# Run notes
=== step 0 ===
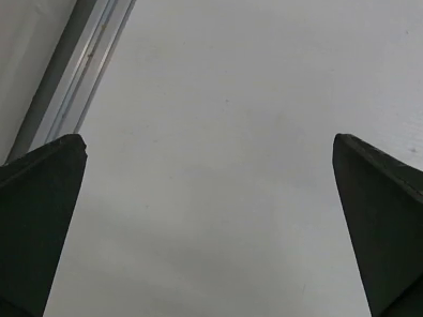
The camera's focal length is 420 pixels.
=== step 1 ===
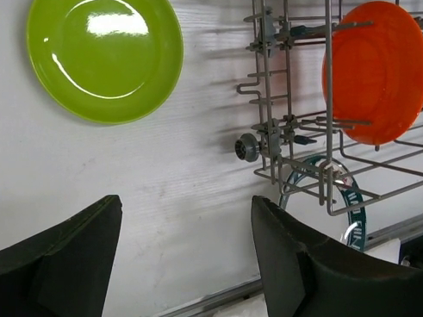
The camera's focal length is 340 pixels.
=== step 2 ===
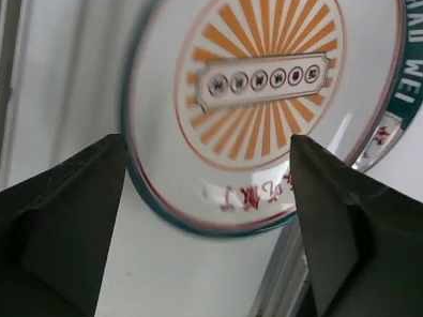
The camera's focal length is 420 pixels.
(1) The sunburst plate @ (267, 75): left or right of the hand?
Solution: right
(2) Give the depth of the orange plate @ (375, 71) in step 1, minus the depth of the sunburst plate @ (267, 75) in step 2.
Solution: 8.8 centimeters
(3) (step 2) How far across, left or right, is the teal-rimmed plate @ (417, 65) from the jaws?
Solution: 13.9 centimeters to the right
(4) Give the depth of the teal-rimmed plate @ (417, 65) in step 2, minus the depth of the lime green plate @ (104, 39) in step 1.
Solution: -4.9 centimeters
